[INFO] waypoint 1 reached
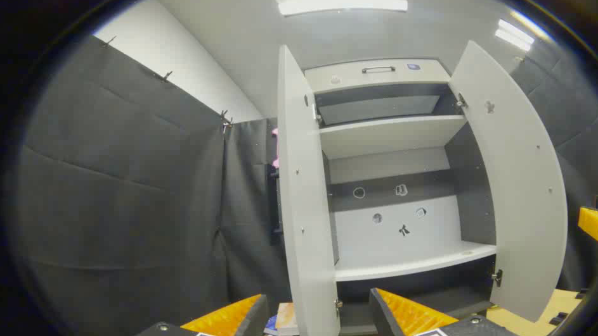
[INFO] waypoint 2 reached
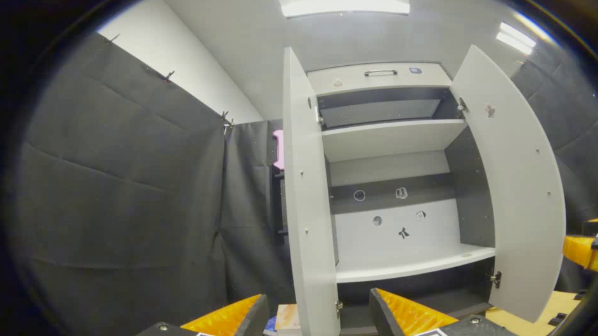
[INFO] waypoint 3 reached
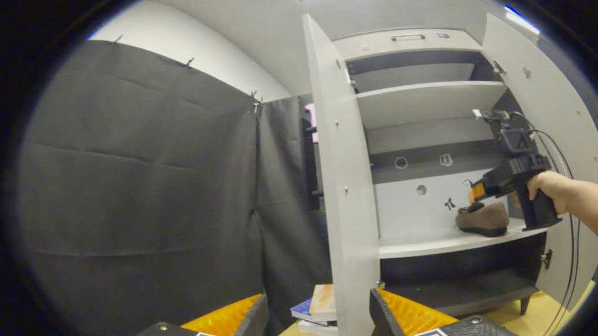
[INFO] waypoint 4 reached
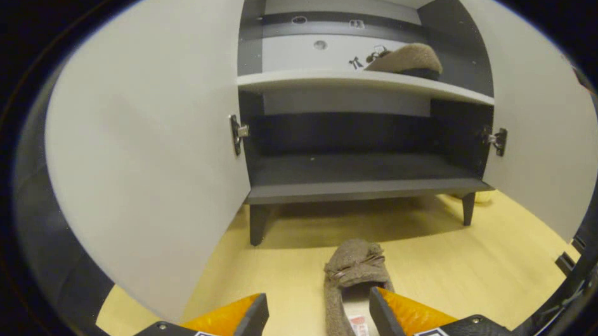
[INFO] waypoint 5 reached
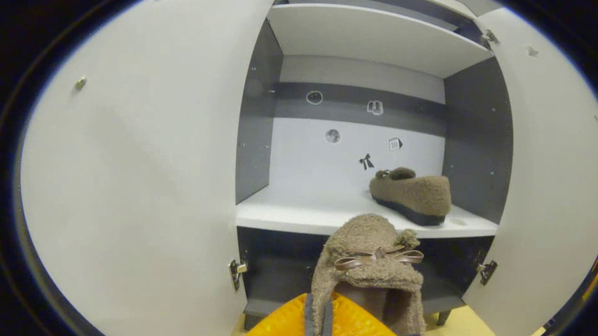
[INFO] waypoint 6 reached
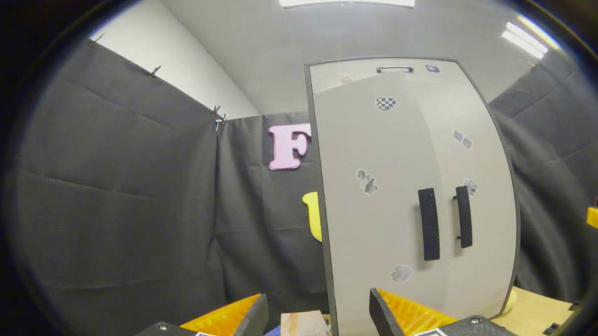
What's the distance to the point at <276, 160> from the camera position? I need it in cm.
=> 122.6
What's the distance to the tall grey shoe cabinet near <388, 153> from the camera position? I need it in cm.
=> 40.3
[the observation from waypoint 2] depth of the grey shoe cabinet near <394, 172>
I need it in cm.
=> 75.9
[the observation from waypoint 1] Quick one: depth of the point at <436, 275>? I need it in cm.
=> 51.8
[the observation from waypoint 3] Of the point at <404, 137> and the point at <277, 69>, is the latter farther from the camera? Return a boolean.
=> true
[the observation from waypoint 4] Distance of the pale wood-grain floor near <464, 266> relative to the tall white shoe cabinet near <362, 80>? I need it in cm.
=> 40.1
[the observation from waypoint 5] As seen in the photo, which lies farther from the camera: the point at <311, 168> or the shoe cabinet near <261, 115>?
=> point at <311, 168>
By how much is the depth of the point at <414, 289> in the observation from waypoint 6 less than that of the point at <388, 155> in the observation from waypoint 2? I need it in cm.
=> 50.9
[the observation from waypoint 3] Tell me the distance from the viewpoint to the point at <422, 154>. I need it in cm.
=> 64.4
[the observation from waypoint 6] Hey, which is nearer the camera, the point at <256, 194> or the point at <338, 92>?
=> point at <338, 92>
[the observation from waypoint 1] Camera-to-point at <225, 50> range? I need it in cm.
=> 197.7
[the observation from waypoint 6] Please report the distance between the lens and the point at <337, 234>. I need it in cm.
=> 40.9
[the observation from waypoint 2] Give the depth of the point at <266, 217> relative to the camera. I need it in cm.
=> 111.8
